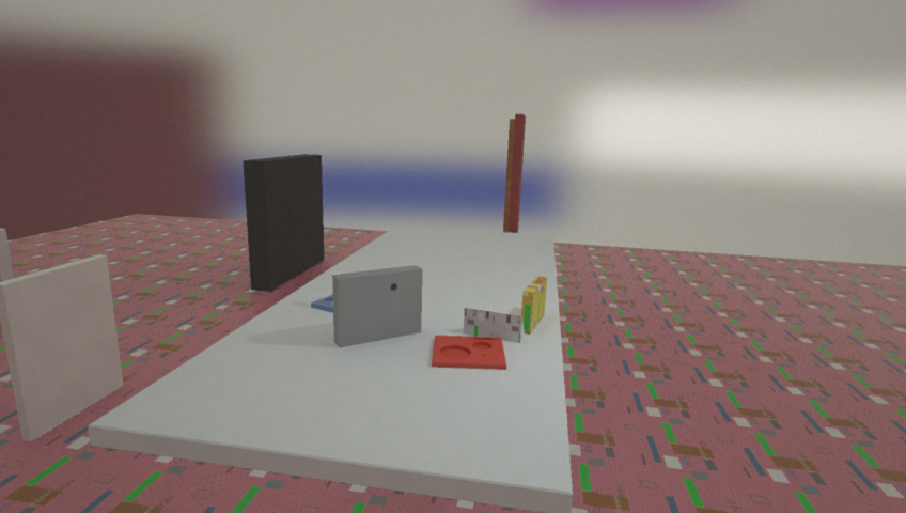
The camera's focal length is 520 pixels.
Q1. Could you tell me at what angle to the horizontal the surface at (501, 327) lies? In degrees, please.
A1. About 90 degrees.

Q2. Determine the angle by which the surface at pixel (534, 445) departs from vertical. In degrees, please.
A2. About 90 degrees.

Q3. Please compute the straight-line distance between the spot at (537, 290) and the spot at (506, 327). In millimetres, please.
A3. About 104 mm.

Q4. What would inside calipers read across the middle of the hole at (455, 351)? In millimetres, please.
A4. About 53 mm.

